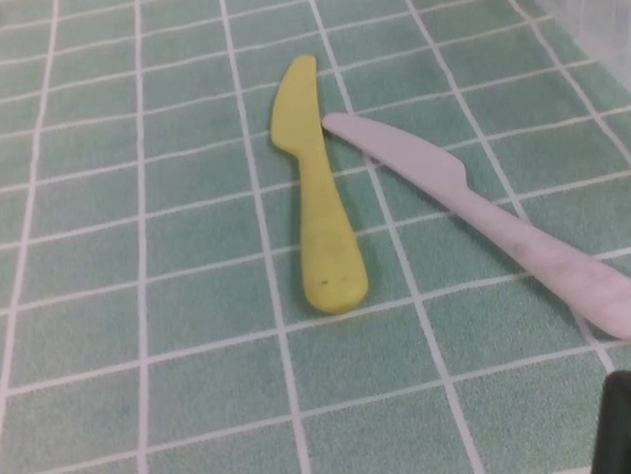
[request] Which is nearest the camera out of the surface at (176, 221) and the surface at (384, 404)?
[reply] surface at (384, 404)
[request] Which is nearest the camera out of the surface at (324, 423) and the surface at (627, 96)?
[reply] surface at (324, 423)
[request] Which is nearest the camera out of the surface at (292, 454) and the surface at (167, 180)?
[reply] surface at (292, 454)
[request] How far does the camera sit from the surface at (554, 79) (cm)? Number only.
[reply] 38.2
